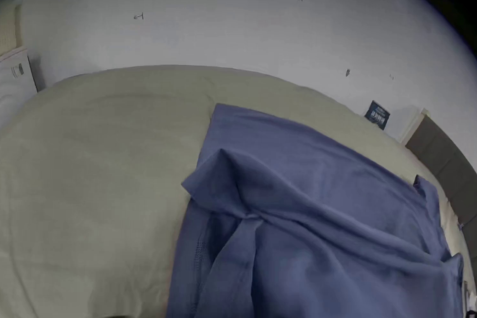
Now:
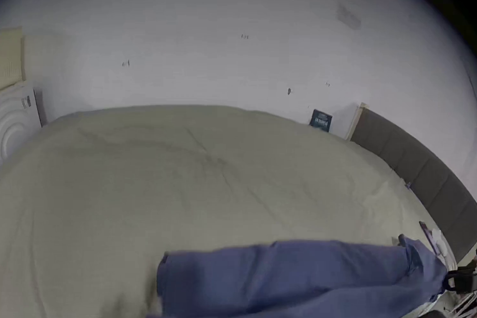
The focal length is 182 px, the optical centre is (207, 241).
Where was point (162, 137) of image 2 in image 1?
[154, 121]
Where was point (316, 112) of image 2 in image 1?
[374, 104]
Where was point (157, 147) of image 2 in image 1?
[133, 149]
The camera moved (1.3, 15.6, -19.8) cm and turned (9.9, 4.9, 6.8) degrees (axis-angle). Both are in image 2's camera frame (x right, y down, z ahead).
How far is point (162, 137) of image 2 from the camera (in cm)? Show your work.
Match in image 1: (154, 121)
Lens distortion: too large to triangulate
Depth by eye ≈ 40.6 cm
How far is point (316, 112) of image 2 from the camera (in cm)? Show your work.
Match in image 1: (374, 104)
Lens distortion: too large to triangulate
Depth by eye ≈ 88.9 cm
